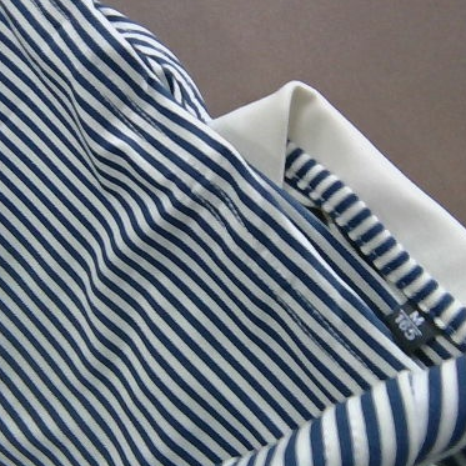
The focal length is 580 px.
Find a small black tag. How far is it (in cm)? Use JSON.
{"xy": [412, 327], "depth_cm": 19.9}
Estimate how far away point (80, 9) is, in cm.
22.6
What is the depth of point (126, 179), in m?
0.218
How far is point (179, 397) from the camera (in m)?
0.209
